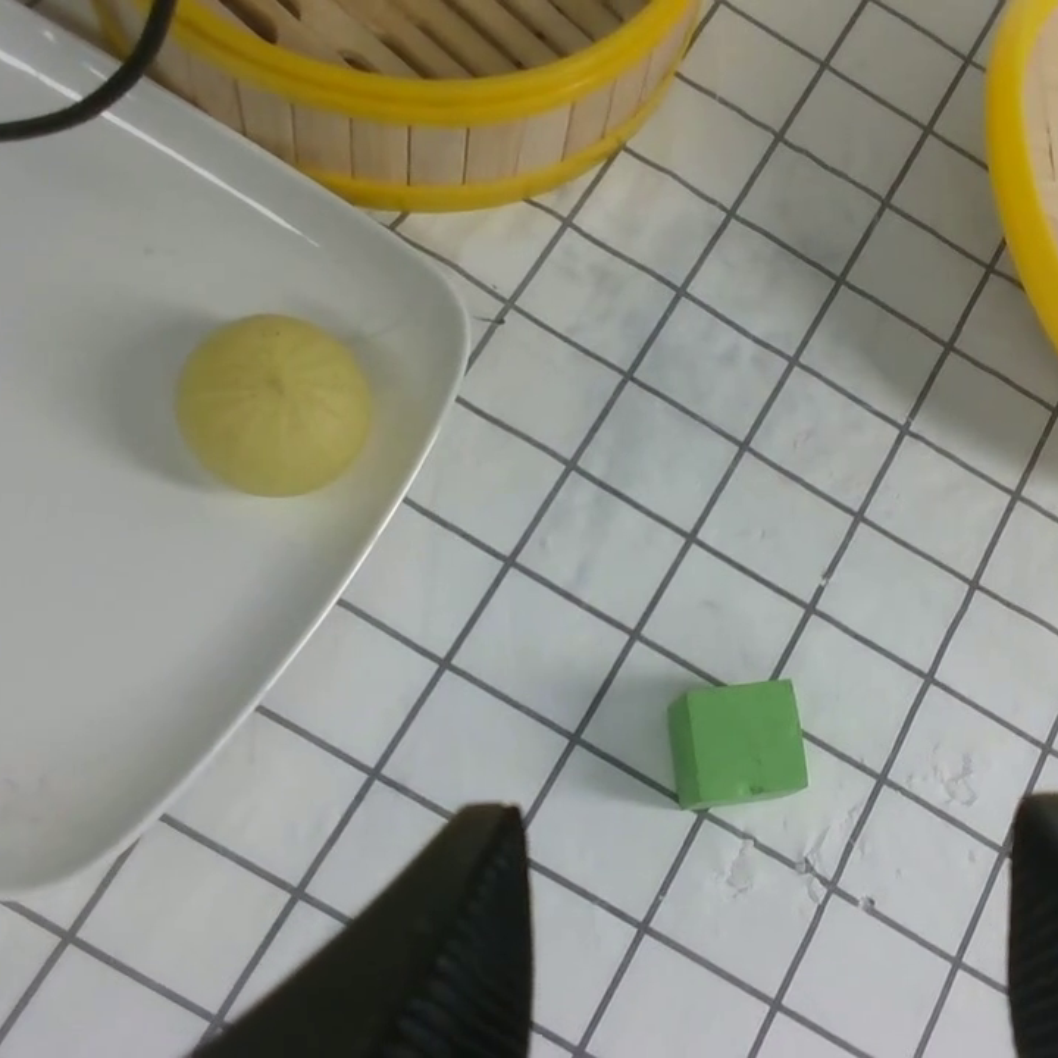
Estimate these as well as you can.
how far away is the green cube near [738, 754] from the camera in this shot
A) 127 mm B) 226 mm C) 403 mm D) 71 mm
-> C) 403 mm
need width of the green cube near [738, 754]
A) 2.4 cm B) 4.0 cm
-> B) 4.0 cm
